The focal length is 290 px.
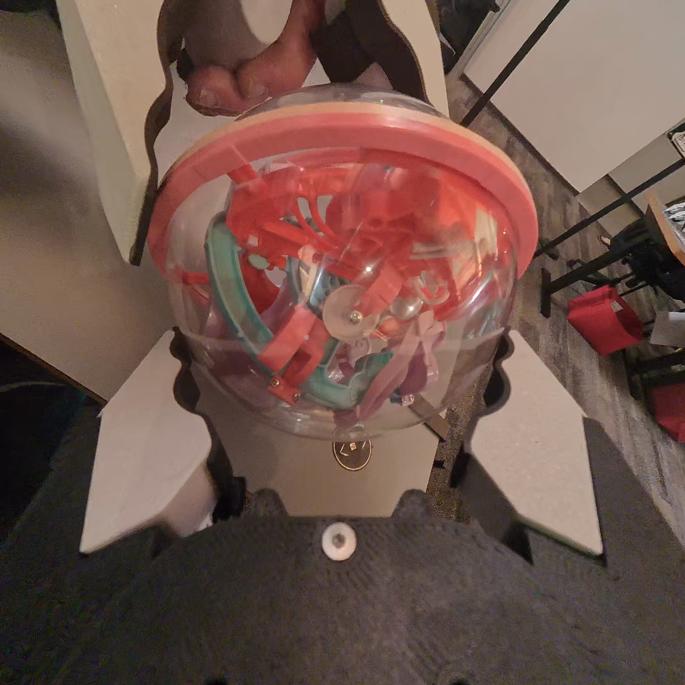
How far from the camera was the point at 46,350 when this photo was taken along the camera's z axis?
16.2 centimetres

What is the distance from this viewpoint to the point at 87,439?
0.07 m

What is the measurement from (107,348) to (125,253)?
0.12m

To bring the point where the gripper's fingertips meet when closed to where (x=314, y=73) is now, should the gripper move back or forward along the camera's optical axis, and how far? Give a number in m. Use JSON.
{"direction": "forward", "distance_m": 0.275}

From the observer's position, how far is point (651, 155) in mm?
3517

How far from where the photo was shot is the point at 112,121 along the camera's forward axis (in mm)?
75

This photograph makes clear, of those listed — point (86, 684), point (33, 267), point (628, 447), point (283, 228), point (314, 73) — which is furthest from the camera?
point (628, 447)

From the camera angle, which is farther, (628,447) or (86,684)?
(628,447)

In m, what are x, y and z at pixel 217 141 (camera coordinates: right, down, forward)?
(-0.033, -0.053, 0.075)

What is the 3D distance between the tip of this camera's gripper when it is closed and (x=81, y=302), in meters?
0.17

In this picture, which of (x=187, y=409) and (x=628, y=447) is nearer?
(x=187, y=409)

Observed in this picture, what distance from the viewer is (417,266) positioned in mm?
92

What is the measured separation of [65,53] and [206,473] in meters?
0.39

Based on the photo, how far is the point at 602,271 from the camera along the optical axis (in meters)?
3.20

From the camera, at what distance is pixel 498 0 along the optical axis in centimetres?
287.1

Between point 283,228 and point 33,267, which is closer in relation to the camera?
point 283,228

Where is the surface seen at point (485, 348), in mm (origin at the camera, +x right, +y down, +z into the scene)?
(55, 2, 110)

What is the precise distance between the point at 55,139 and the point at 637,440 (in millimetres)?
2983

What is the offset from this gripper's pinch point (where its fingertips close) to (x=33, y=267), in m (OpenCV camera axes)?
(-0.188, -0.031, 0.022)

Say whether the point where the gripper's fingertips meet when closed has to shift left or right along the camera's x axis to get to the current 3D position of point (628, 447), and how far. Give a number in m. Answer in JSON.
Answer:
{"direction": "right", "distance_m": 1.867}

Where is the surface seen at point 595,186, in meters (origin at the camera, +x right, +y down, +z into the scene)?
(3.652, -2.244, 4.140)

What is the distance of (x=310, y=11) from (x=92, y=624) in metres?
0.21

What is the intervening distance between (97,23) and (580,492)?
0.15 metres

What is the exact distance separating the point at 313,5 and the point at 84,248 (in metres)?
0.19

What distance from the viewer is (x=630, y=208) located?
4712mm

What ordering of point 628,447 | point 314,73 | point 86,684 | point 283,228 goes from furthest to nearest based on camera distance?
1. point 628,447
2. point 314,73
3. point 283,228
4. point 86,684

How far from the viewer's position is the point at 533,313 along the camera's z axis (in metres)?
2.01
